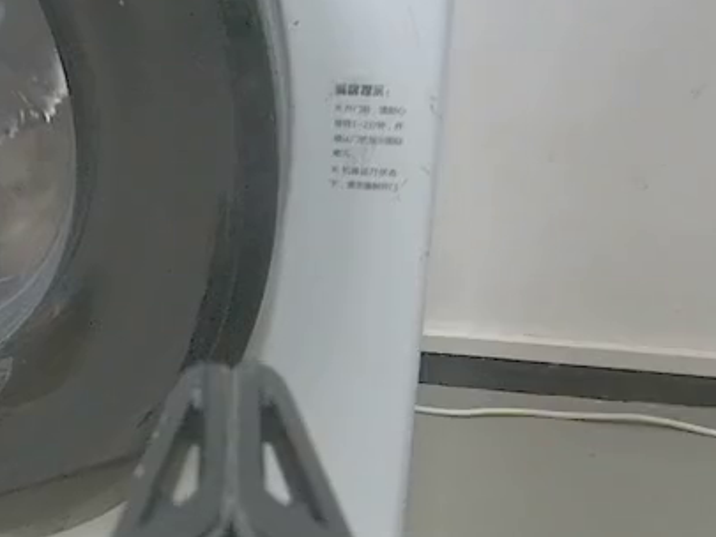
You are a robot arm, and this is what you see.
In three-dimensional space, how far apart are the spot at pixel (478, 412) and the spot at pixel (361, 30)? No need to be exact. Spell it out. Seventy-two centimetres.
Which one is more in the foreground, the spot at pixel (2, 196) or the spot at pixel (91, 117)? The spot at pixel (91, 117).
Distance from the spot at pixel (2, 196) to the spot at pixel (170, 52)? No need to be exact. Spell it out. Seventeen centimetres.
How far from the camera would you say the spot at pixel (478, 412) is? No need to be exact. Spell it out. One hundred two centimetres.
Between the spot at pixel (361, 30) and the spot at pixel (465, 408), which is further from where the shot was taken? The spot at pixel (465, 408).
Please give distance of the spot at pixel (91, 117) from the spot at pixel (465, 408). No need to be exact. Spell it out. Seventy-five centimetres.
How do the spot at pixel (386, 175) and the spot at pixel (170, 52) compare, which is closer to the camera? The spot at pixel (170, 52).
